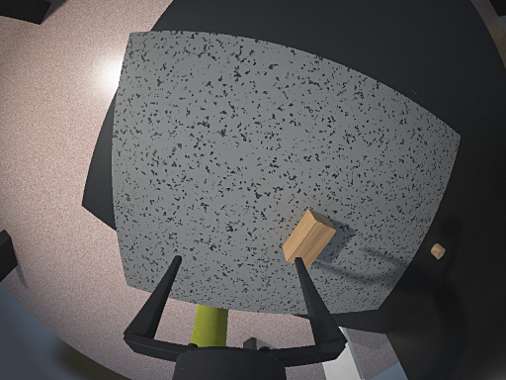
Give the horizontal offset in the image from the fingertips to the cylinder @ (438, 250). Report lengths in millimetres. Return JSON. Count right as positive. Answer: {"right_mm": 373}
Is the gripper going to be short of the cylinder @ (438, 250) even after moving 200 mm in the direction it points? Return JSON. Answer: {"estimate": false}
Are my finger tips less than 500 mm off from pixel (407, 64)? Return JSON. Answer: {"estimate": true}
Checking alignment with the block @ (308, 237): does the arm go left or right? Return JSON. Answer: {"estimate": "right"}
